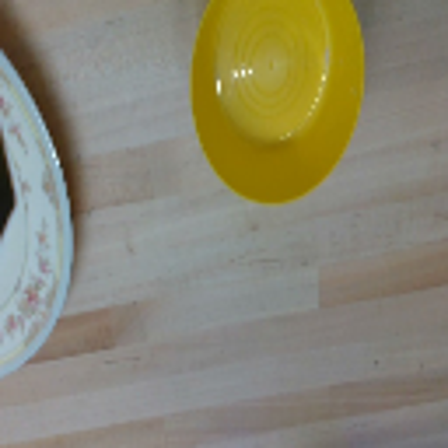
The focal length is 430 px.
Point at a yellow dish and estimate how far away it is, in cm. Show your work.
Position in the image: (278, 85)
Edge pixels: (194, 101), (358, 101)
Span in the image = 358 - 194 = 164 px
Real span: about 11.6 cm
Distance = focal length * real span / span in the image = 430 * 11.6 / 164 = 30.4 cm
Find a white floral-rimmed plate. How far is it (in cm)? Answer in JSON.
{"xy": [36, 243], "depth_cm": 36.9}
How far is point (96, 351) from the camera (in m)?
0.413
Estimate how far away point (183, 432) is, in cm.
44.7
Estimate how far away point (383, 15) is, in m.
0.309
